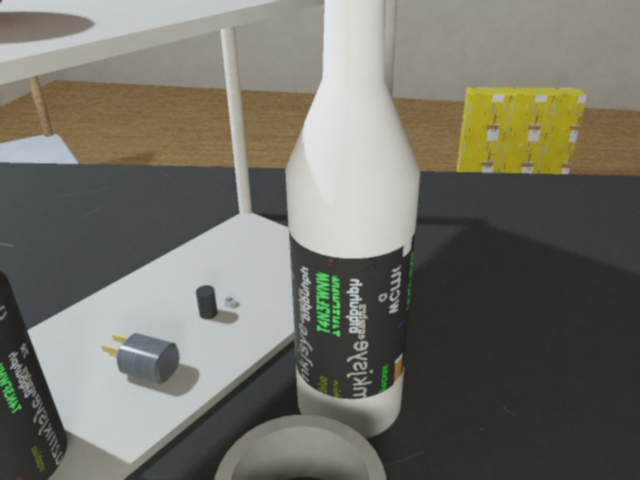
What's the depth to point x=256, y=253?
57.6 centimeters

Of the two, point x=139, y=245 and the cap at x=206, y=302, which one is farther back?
point x=139, y=245

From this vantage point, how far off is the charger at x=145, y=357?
41.6 centimeters

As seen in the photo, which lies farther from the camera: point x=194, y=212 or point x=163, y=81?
point x=163, y=81

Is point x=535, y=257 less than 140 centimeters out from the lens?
yes

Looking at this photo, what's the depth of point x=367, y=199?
29.4 centimeters

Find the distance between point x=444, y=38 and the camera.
322.9 centimeters

